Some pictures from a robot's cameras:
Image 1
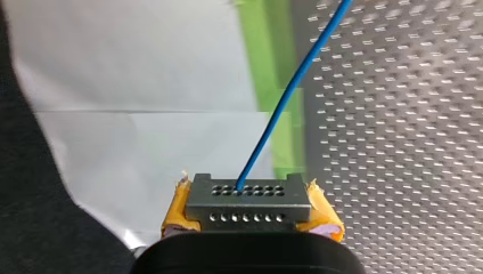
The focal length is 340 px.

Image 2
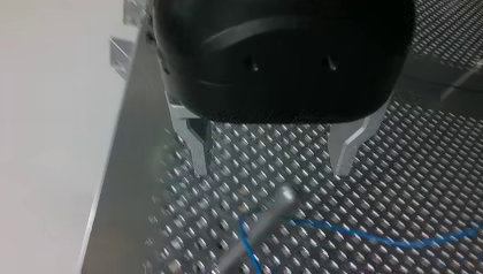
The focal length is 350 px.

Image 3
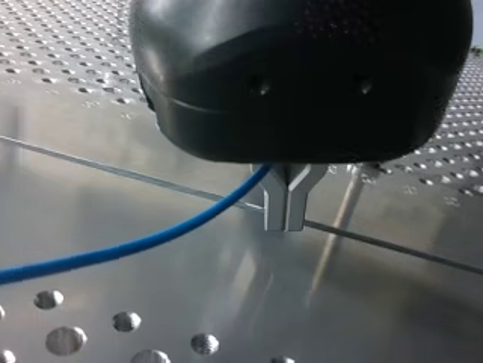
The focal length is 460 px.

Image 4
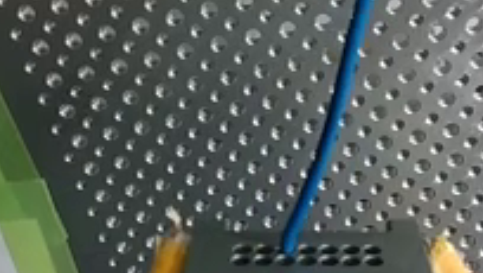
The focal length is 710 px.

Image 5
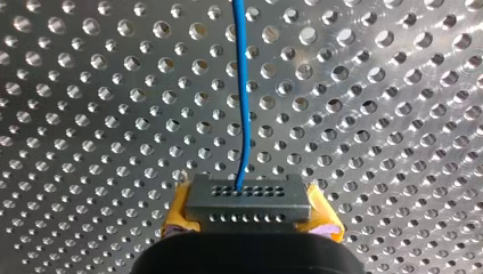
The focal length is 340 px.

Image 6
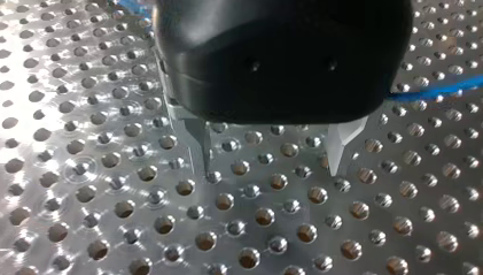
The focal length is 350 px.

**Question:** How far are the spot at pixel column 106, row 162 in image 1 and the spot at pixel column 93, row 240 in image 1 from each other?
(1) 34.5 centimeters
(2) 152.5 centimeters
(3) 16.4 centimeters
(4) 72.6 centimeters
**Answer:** 3

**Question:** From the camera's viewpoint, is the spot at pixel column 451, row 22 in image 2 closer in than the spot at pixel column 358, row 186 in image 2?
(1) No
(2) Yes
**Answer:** 1

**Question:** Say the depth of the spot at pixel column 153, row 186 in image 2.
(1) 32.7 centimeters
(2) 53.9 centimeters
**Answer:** 1

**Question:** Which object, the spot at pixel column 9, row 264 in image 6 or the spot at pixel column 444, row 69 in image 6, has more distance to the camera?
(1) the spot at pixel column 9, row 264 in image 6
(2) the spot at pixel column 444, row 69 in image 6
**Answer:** 2

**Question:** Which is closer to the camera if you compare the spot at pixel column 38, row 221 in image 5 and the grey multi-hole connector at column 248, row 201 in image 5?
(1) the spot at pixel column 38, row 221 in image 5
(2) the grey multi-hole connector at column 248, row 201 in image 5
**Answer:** 2

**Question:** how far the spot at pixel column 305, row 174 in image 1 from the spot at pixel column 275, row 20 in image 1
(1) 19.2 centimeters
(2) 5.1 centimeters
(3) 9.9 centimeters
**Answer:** 1

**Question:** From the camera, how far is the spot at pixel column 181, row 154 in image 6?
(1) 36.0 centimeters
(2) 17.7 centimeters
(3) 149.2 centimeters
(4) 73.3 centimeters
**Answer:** 2

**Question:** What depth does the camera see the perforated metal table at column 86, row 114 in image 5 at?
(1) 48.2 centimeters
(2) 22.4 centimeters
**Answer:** 2

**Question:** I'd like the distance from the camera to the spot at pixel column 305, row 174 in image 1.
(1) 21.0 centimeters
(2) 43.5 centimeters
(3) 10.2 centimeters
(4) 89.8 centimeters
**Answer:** 2

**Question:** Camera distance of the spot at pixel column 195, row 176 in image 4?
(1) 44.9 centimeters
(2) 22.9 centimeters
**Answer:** 1

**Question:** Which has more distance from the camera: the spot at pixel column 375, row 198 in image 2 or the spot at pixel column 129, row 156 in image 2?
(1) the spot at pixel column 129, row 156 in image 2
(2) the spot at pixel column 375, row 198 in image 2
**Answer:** 2

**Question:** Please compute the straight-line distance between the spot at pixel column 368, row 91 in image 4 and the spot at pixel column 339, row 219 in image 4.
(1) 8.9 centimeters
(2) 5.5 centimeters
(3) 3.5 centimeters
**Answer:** 1

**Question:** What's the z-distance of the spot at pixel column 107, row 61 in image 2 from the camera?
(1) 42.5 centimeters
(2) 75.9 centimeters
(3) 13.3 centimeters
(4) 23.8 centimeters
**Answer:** 1

